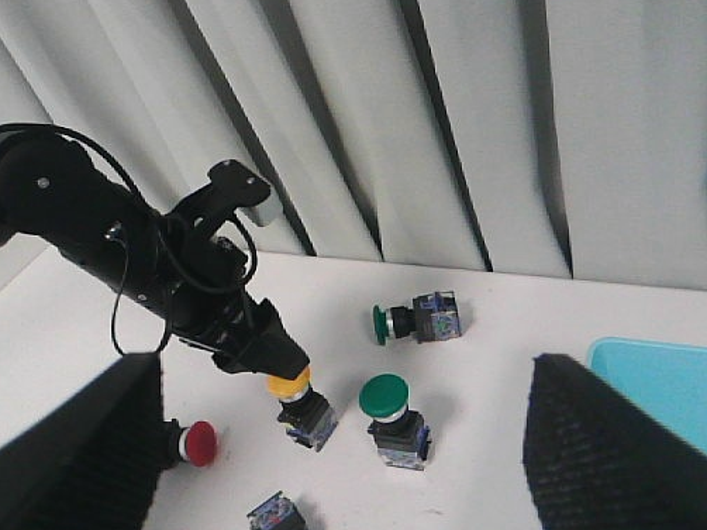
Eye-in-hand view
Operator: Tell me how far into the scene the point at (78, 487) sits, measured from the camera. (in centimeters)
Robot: roughly 8.2 cm
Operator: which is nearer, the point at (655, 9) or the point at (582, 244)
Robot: the point at (655, 9)
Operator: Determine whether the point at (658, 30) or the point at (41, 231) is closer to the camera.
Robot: the point at (41, 231)
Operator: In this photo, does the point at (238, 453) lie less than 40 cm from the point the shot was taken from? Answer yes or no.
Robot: no
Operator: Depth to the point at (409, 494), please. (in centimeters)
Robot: roughly 54.1 cm
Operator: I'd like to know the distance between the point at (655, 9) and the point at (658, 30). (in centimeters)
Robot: roughly 1.5 cm
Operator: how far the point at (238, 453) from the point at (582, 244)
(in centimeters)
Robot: roughly 35.4 cm
